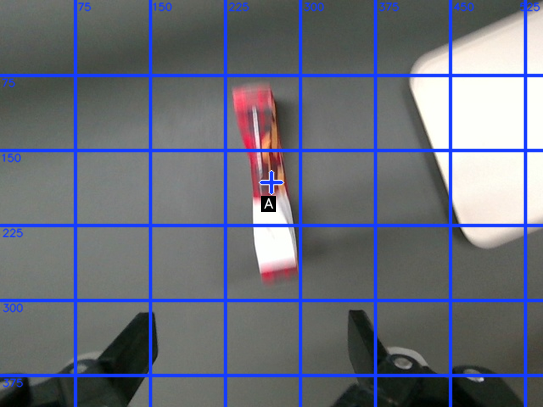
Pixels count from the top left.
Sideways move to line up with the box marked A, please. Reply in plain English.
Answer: It comes to 0.4 in right.
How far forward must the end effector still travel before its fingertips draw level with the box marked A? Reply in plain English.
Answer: Approximately 8.0 in.
